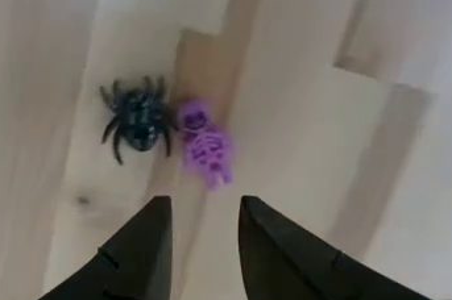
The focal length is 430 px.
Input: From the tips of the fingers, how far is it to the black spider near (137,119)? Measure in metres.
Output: Close to 0.059 metres.
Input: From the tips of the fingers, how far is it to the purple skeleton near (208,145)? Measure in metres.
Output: Close to 0.054 metres.
